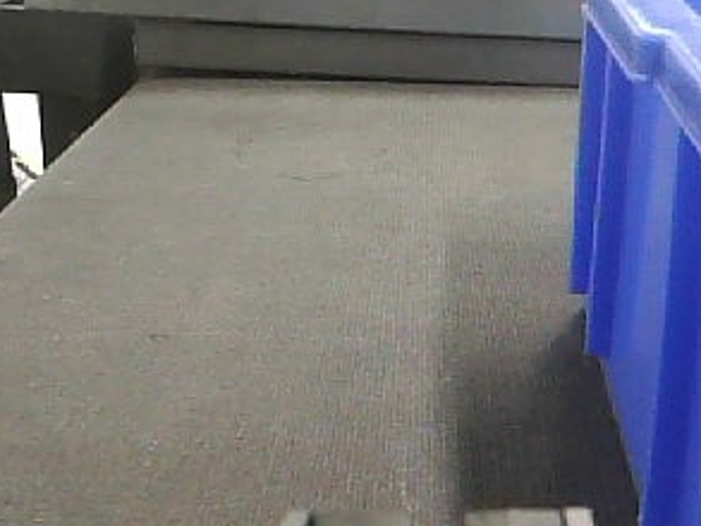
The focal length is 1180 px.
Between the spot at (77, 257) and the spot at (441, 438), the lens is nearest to the spot at (441, 438).
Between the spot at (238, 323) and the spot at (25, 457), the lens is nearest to the spot at (25, 457).
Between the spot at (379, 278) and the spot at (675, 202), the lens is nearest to the spot at (675, 202).
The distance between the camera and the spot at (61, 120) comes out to 1433 millimeters.
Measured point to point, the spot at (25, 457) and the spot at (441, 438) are 152 millimeters apart.
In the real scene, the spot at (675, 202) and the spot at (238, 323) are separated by 276 millimeters, point to point.
